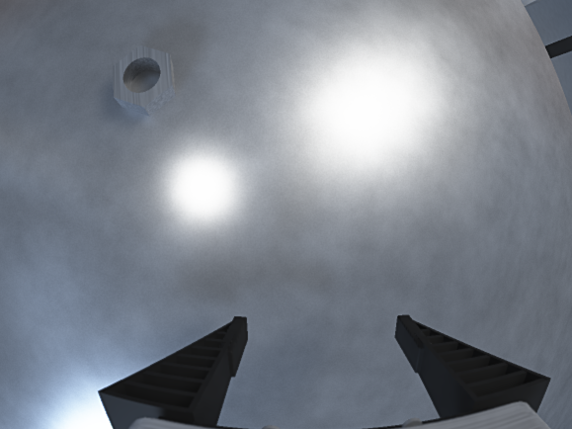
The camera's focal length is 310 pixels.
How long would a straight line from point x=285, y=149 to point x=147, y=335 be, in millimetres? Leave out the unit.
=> 134
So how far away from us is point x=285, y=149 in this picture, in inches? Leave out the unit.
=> 6.8
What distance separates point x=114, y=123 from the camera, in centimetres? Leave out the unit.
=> 14.8
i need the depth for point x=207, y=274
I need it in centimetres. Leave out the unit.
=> 16.3
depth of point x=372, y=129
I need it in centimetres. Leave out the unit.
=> 18.4
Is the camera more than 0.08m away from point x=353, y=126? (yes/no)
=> Yes.
